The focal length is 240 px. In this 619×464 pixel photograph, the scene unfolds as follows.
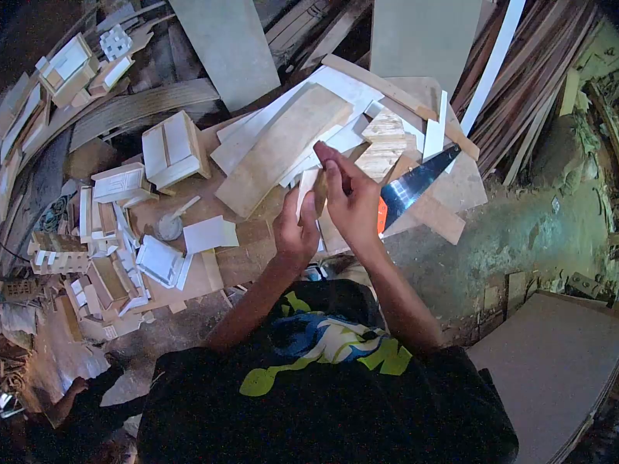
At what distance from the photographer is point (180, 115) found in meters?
0.54

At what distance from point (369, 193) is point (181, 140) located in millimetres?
528

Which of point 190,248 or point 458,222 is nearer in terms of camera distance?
point 190,248

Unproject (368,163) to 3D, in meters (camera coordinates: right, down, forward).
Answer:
(0.169, -0.199, 0.653)

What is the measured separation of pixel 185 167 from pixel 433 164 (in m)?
0.75

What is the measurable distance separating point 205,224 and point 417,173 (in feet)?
2.05

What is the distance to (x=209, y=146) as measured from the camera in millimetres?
655

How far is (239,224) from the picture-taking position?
2.145 ft

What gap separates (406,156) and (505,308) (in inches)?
62.09

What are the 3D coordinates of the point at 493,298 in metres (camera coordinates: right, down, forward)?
(1.326, 0.475, 1.288)

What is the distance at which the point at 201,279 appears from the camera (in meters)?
0.64

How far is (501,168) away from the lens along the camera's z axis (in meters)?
1.35

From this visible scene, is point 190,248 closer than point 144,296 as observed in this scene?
Yes

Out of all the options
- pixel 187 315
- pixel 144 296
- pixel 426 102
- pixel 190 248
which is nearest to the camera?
pixel 190 248

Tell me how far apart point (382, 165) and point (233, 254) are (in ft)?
1.65

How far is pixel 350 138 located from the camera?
669 mm

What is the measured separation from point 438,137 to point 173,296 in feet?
3.29

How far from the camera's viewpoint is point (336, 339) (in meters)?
0.31

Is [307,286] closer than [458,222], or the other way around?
[307,286]

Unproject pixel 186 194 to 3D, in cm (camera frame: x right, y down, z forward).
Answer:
(-37.9, -11.7, 65.9)

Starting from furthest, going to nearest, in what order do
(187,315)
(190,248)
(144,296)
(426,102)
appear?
(187,315)
(426,102)
(144,296)
(190,248)

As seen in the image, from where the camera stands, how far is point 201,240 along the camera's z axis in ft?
1.74

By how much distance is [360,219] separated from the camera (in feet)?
0.97
